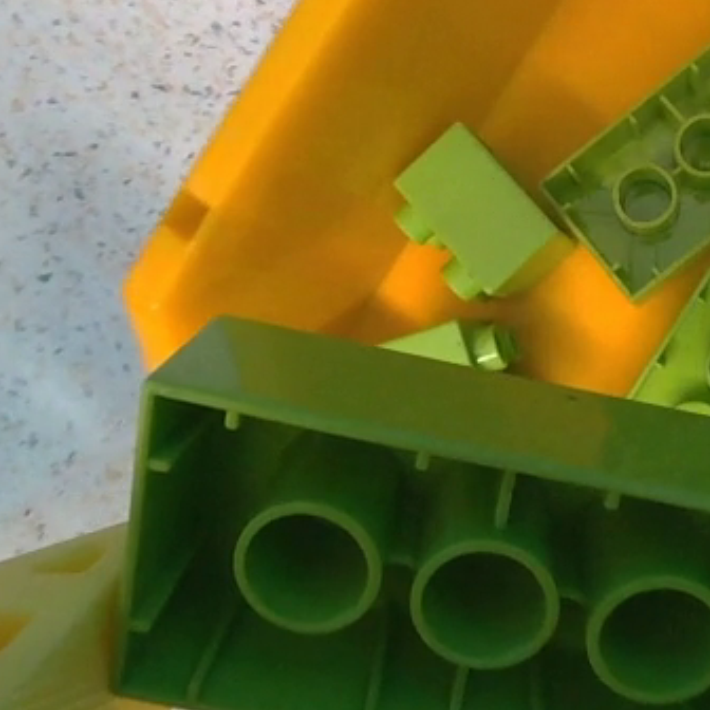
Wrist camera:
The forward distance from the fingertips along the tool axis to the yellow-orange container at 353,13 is 66 mm.
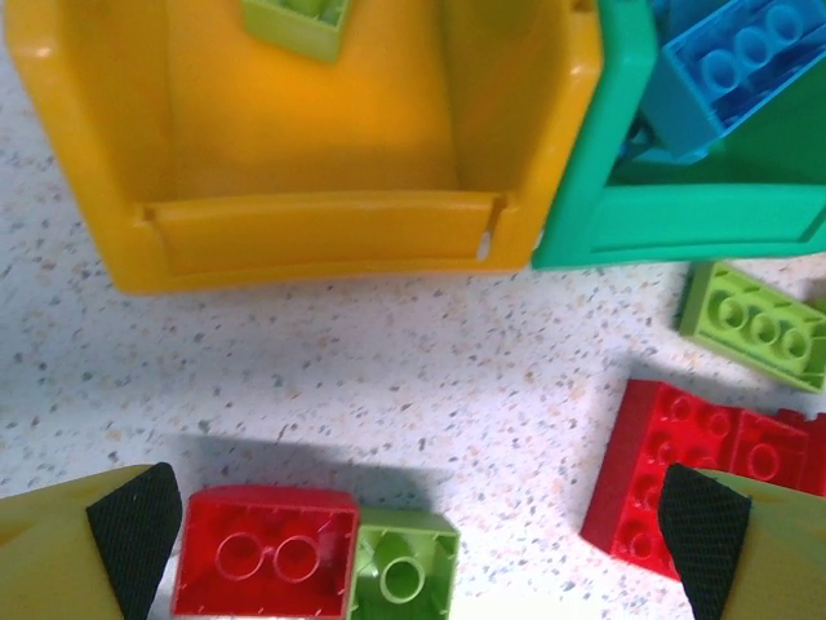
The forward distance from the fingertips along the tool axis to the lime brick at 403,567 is 34 mm.
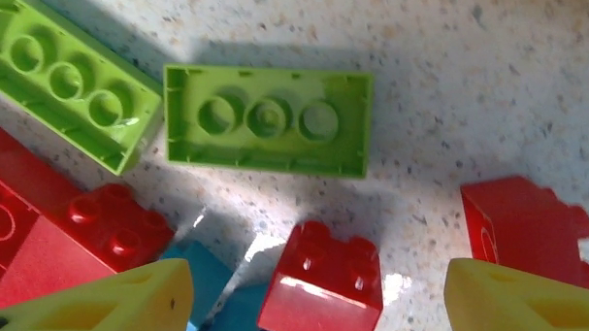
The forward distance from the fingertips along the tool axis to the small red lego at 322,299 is 7 mm.
